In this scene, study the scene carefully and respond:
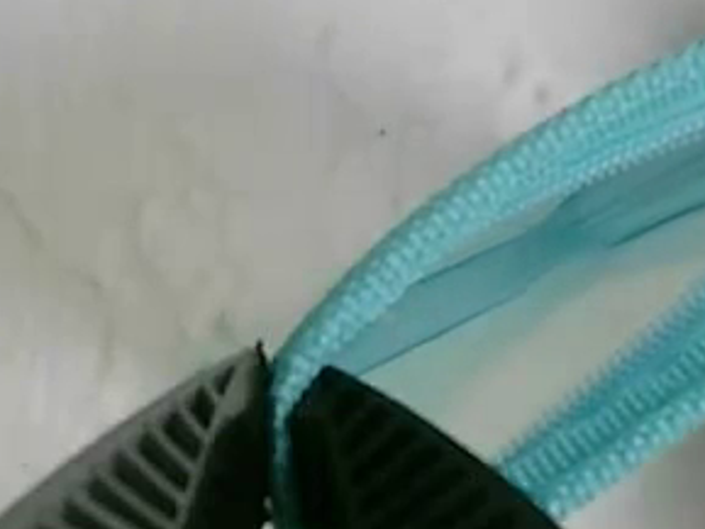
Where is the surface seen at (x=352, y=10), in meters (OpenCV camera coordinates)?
(0.000, -0.077, 0.331)

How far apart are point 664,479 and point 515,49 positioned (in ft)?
0.422

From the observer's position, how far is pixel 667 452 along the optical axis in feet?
1.020

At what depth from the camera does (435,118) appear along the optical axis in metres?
0.325

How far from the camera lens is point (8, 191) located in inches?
12.79

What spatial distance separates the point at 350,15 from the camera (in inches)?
13.01

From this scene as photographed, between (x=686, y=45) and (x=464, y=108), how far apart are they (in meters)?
0.069

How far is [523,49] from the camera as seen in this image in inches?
12.90

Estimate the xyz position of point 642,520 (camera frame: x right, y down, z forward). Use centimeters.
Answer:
(7.8, 6.8, 30.8)

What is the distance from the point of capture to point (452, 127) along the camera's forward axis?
324mm

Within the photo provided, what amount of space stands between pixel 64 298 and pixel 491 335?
0.123 meters

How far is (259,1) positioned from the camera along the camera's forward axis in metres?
0.332

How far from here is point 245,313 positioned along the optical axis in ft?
1.042

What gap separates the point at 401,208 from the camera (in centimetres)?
32.1

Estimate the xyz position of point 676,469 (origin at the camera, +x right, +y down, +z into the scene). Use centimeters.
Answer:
(8.8, 5.5, 31.0)

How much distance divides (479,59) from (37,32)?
13.5cm
